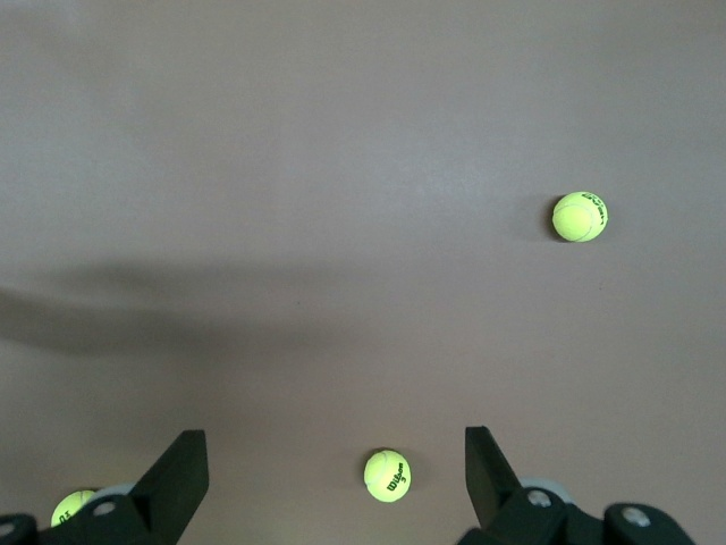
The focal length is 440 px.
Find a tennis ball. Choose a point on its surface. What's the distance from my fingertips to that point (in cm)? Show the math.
Where the fingertips would meet: pixel (336, 434), depth: about 16.4 cm
Tennis ball: pixel (581, 212), depth: about 55.7 cm
Forward = object depth - fingertip depth = 55.7 - 16.4 = 39.3 cm
Right of the fingertips: about 28.6 cm
Down from the fingertips: about -13.8 cm
Total distance = sqrt(forward^2 + right^2 + down^2) = sqrt(39.3^2 + 28.6^2 + (-13.8)^2) = 50.5 cm
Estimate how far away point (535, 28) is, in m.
0.57
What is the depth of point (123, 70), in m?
0.58
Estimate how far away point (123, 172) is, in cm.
60.4
